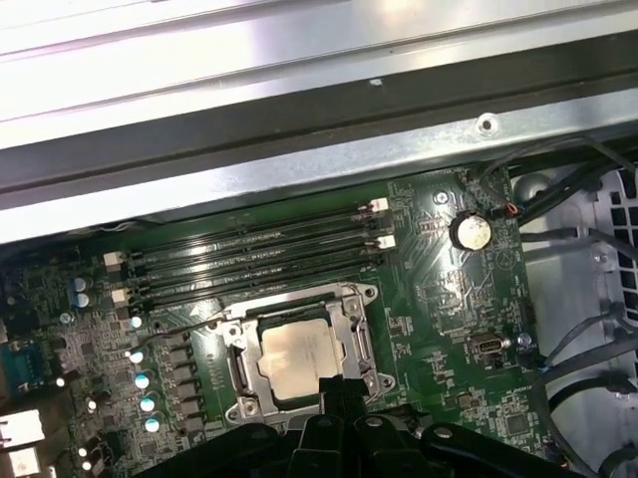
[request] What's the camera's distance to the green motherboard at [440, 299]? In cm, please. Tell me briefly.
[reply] Looking through the camera, the green motherboard at [440, 299] is about 24.0cm away.
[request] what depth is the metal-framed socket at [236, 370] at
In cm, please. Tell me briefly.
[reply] The camera is separated from the metal-framed socket at [236, 370] by 23.2cm.
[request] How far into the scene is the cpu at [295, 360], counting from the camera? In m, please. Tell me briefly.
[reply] In camera coordinates, the cpu at [295, 360] has a depth of 0.230m.
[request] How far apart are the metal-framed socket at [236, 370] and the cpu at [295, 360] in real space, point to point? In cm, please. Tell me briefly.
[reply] distance from the metal-framed socket at [236, 370] to the cpu at [295, 360] is roughly 3.5cm
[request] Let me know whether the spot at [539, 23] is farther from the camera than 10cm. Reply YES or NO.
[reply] YES
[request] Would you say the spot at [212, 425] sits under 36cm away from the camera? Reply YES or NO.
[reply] YES
